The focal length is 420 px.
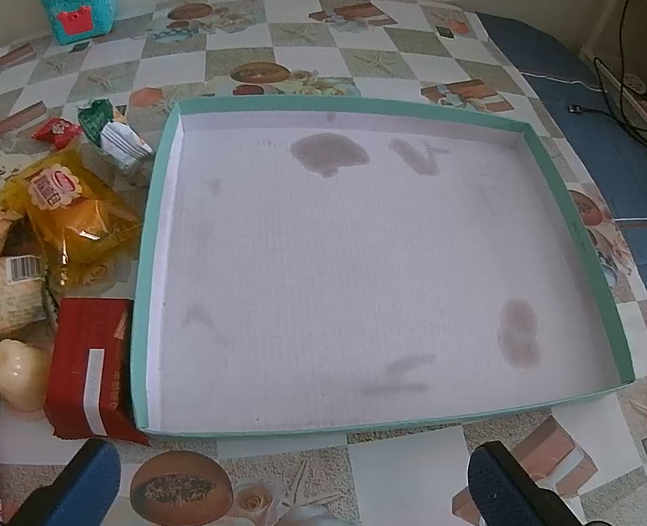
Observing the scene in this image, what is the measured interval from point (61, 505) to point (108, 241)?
7.26 inches

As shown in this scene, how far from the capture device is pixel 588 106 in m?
0.430

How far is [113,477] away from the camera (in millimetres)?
87

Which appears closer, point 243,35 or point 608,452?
point 608,452

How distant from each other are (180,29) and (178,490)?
44.2 centimetres

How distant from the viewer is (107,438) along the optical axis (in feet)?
0.594

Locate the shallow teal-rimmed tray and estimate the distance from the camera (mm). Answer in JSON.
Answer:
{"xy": [584, 247], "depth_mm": 272}

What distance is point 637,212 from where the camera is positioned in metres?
0.338

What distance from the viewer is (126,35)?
387 mm

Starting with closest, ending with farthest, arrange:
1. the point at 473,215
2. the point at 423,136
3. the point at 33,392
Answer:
the point at 33,392 → the point at 473,215 → the point at 423,136

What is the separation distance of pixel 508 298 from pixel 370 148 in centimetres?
14.7

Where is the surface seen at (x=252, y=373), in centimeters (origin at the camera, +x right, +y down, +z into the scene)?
(-3.6, 5.7, 20.9)

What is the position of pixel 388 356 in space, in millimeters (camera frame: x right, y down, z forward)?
(36, 50, 224)

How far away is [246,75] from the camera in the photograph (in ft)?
1.148

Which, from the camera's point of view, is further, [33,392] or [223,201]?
[223,201]

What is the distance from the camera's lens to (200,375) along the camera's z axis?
8.07 inches

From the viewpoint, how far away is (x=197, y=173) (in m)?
0.276

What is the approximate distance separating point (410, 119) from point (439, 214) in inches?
3.47
